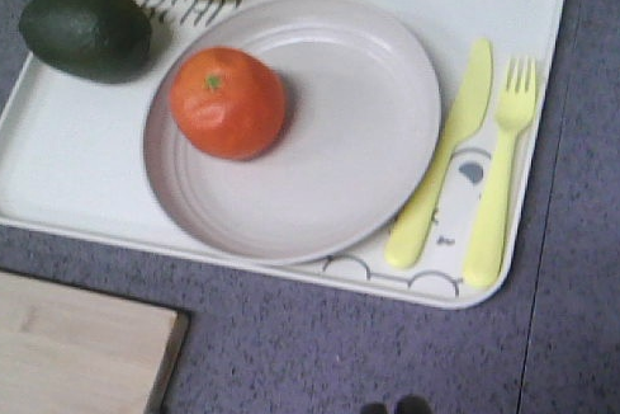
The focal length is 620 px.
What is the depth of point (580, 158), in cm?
39.5
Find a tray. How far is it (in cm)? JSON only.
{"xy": [66, 153], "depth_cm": 45.1}
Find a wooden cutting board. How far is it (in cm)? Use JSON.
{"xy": [80, 358], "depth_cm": 38.8}
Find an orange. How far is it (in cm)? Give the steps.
Location: (226, 95)
Endpoints: (200, 149), (254, 59)
Apparent size = sqrt((254 - 200)^2 + (149 - 59)^2) = 105 px
True size ≈ 6.5 cm
Distance from the camera = focal length * true size / apparent size = 620 * 6.5 / 105 = 38.4 cm
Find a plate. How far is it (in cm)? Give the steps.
Location: (350, 155)
Endpoints: (156, 197), (428, 61)
Apparent size = sqrt((428 - 156)^2 + (197 - 61)^2) = 304 px
True size ≈ 19.8 cm
Distance from the camera = focal length * true size / apparent size = 620 * 19.8 / 304 = 40.4 cm
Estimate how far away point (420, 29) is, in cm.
43.8
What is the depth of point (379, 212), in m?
0.40
